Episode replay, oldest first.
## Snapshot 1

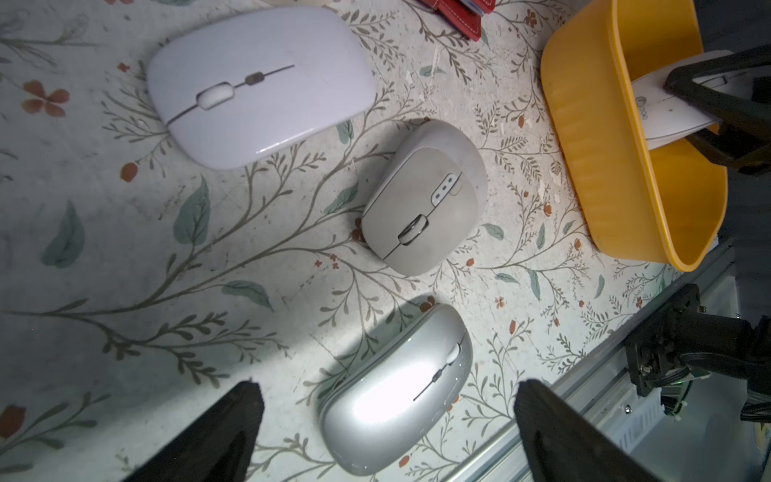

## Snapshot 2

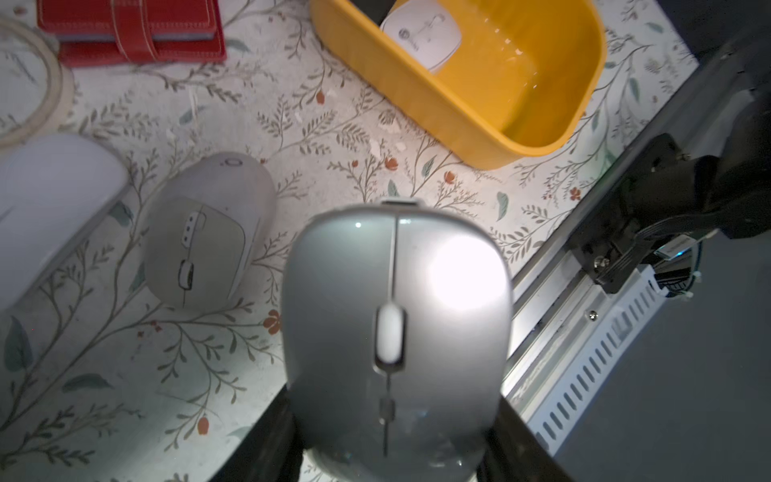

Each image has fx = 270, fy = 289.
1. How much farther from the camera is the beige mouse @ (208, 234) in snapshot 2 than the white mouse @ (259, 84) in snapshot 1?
4.2 cm.
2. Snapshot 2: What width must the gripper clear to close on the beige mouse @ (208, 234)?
7.2 cm.
